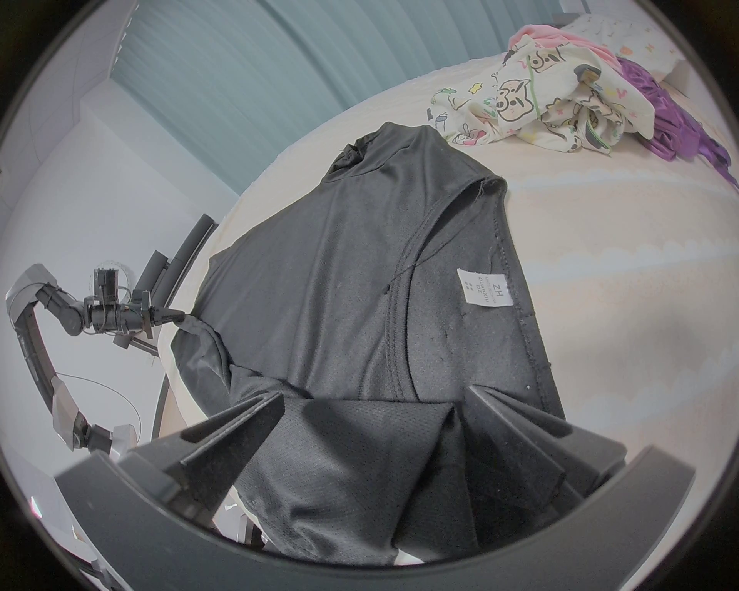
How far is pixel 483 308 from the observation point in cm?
9.7

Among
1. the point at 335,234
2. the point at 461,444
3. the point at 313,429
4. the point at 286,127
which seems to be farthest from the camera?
the point at 286,127

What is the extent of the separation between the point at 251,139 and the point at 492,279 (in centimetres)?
223.4

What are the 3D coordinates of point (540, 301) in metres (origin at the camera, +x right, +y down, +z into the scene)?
(0.089, 0.003, 0.084)

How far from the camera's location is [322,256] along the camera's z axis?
7.41 inches

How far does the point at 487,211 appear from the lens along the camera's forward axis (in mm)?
119

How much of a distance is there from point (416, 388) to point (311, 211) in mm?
257

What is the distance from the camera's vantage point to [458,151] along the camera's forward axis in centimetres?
15.5

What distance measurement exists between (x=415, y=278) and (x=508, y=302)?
58 mm

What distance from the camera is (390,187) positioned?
0.620 feet

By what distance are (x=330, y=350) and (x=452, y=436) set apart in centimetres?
9.1

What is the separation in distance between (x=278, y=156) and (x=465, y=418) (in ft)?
5.031

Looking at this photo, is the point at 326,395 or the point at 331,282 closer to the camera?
the point at 326,395

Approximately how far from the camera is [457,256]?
11.8 centimetres

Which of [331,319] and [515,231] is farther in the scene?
[331,319]

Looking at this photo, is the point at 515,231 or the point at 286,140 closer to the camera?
the point at 515,231

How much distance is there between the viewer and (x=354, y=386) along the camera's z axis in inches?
4.35

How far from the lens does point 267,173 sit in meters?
0.892

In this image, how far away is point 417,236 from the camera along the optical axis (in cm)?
13.7

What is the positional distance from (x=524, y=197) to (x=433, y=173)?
76 millimetres

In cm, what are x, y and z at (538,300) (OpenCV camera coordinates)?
(8.8, 0.2, 8.5)

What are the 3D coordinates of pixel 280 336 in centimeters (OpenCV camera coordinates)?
(-8.0, 3.6, 16.8)

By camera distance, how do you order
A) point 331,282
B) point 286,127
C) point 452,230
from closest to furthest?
point 452,230, point 331,282, point 286,127
